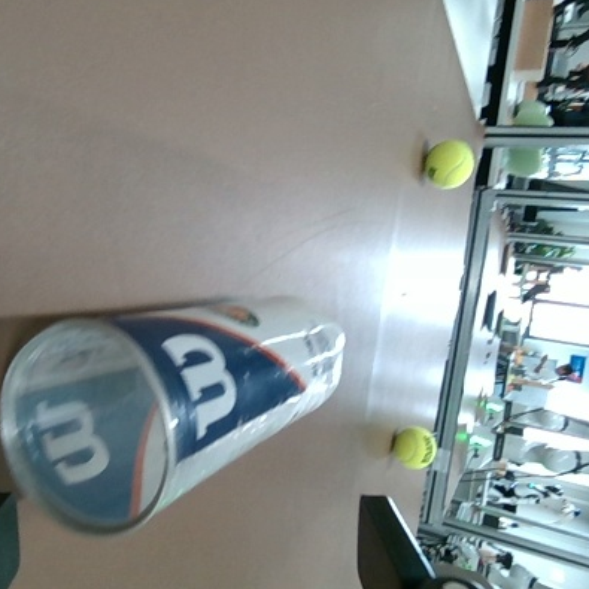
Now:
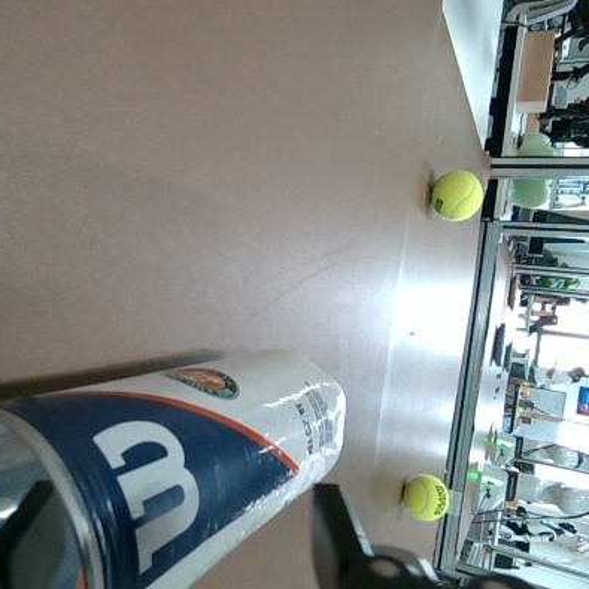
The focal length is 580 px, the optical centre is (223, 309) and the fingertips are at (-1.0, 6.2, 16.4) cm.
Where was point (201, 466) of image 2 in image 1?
[237, 371]
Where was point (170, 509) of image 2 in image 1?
[217, 397]
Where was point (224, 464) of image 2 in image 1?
[252, 372]
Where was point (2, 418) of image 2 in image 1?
[99, 326]
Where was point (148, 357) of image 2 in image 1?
[181, 298]
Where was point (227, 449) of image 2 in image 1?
[254, 362]
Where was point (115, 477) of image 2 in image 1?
[179, 371]
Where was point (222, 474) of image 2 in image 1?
[251, 379]
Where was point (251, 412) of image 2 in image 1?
[270, 340]
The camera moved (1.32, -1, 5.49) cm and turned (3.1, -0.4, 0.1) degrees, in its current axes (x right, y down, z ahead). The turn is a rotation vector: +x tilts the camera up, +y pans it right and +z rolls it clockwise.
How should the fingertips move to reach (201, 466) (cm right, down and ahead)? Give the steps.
Match in image 1: (237, 371)
Lens distortion: small
Corrected for the turn = (237, 371) rotated by (-3.1, 0.4, -0.1) degrees = (241, 403)
Disparity in y = 403 - 466 = -63 px
Pixels from centre = 403 - 309 = 94 px
Depth = (focal length * move down - pixels from centre * move ahead) / disparity = (580 * (-1) - 94 * 5.49) / (-63) = (-580 - 516.06) / (-63) = -1096.06 / (-63) = 17.4 cm
Right of the camera = (x - centre x) * depth / focal length = (201 - 223) * 17.4 / 580 = -0.7 cm
Down from the camera = (y - centre y) * depth / focal length = (466 - 309) * 17.4 / 580 = 4.7 cm
Offset = (right, down, depth) - fingertips = (-0.7, 4.7, 17.4) - (-1.0, 6.2, 16.4) = (0.3, -1.5, 1.0) cm
Between the fingers? maybe
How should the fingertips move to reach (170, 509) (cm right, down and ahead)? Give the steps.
Match in image 1: (217, 397)
Lens distortion: small
Corrected for the turn = (217, 397) rotated by (-3.1, 0.4, -0.1) degrees = (221, 429)
Disparity in y = 429 - 509 = -80 px
Pixels from centre = 429 - 309 = 120 px
Depth = (focal length * move down - pixels from centre * move ahead) / disparity = (580 * (-1) - 120 * 5.49) / (-80) = (-580 - 658.8) / (-80) = -1238.8 / (-80) = 15.5 cm
Right of the camera = (x - centre x) * depth / focal length = (170 - 223) * 15.5 / 580 = -1.4 cm
Down from the camera = (y - centre y) * depth / focal length = (509 - 309) * 15.5 / 580 = 5.3 cm
Offset = (right, down, depth) - fingertips = (-1.4, 5.3, 15.5) - (-1.0, 6.2, 16.4) = (-0.4, -0.9, -0.9) cm
Between the fingers? yes
